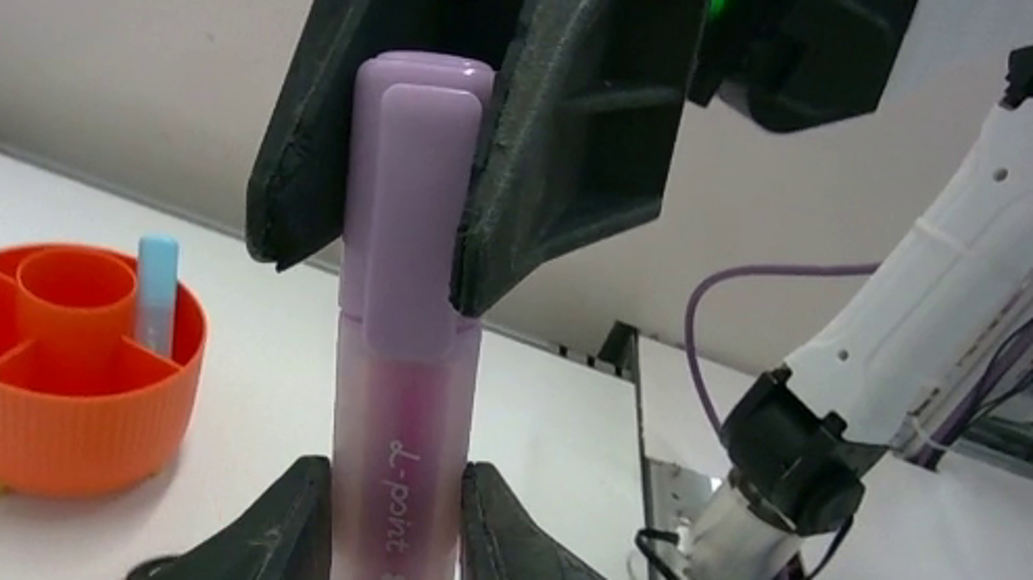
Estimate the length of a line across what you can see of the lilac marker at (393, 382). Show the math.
Actual size ≈ 2.2 cm
Opposite edges: (339, 380), (473, 387)
Size in the image = sqrt((473 - 339)^2 + (387 - 380)^2) = 134 px
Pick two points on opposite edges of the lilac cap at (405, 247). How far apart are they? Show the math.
Actual size ≈ 4.4 cm
Opposite edges: (393, 358), (428, 55)
Size in the image = sqrt((428 - 393)^2 + (358 - 55)^2) = 305 px
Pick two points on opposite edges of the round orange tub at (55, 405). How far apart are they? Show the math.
Actual size ≈ 14.2 cm
Opposite edges: (67, 245), (67, 495)
Size in the image = 495 - 245 = 250 px
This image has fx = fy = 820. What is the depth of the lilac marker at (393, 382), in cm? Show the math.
Distance = focal length * actual size / size in the image = 820 * 2.2 / 134 = 13.5 cm
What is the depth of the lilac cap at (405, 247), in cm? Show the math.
Distance = focal length * actual size / size in the image = 820 * 4.4 / 305 = 11.8 cm
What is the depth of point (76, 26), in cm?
75.6
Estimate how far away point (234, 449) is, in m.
0.552
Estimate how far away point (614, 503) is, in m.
0.630
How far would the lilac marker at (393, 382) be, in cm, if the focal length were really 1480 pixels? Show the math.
Distance = focal length * actual size / size in the image = 1480 * 2.2 / 134 = 24.3 cm
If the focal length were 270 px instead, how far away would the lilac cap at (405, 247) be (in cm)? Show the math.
Distance = focal length * actual size / size in the image = 270 * 4.4 / 305 = 3.9 cm
